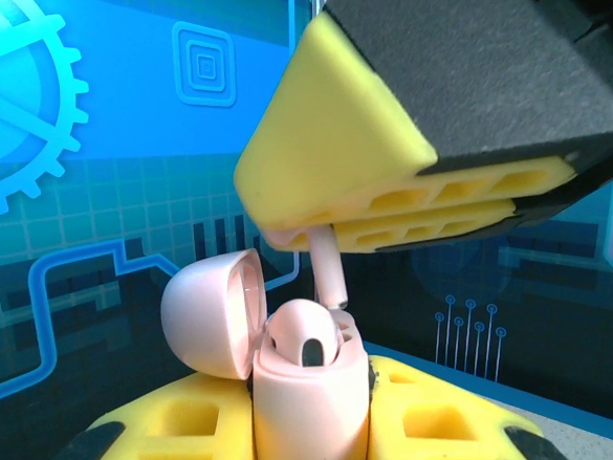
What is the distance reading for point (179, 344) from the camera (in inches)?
2.80

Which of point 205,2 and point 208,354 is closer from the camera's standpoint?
point 208,354

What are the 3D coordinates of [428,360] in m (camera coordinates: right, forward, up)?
(0.241, 0.803, -0.259)

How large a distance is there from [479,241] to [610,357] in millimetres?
255

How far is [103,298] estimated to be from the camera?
1.769 feet

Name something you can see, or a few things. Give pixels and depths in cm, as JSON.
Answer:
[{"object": "pale pink stemmed plastic earbud", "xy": [328, 279], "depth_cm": 8.9}]

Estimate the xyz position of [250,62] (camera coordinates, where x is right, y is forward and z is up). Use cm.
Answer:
(-9.5, 69.5, 28.6)

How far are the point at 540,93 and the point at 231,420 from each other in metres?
0.072

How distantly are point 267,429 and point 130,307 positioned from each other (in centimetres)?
56.4

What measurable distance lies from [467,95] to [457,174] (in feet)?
0.041

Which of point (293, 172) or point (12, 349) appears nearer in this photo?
point (293, 172)

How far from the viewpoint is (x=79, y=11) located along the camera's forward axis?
1.578ft

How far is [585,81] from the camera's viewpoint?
63 mm

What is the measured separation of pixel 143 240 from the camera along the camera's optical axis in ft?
1.892

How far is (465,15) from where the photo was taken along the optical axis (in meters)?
0.067

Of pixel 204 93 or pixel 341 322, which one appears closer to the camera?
pixel 341 322

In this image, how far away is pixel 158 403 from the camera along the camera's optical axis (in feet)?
0.226

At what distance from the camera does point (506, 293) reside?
68.9 cm
